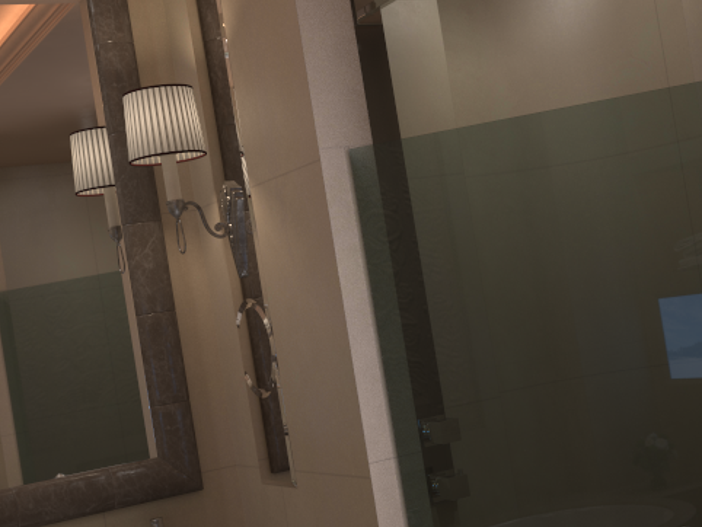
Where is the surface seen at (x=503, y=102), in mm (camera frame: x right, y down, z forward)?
(451, -477, 3803)

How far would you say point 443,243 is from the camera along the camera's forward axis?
5.61 metres

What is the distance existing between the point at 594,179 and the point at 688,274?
1.99 ft

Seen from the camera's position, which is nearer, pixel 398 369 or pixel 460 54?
pixel 460 54

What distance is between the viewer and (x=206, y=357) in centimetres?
322

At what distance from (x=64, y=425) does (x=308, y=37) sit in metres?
1.10

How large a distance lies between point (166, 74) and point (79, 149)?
0.30m

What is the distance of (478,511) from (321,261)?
286 centimetres

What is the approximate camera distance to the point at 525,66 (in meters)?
3.82

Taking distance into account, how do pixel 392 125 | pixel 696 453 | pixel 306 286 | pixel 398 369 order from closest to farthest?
pixel 306 286 → pixel 392 125 → pixel 398 369 → pixel 696 453

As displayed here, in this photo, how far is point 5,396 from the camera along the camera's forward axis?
299cm

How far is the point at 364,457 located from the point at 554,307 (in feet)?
10.6

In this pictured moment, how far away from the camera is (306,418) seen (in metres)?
2.81

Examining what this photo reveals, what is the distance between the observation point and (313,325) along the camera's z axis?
2711mm

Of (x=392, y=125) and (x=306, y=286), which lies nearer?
(x=306, y=286)

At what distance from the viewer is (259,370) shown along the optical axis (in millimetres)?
2995

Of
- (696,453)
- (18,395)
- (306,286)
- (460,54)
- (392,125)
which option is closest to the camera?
(306,286)

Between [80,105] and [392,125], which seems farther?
[392,125]

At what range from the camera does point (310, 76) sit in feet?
8.51

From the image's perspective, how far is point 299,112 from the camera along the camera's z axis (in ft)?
8.68

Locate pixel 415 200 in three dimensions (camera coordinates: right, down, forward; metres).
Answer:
(0.29, -0.28, 5.65)

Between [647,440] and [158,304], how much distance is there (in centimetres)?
303

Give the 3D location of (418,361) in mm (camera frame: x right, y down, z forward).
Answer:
(285, 412, 5403)
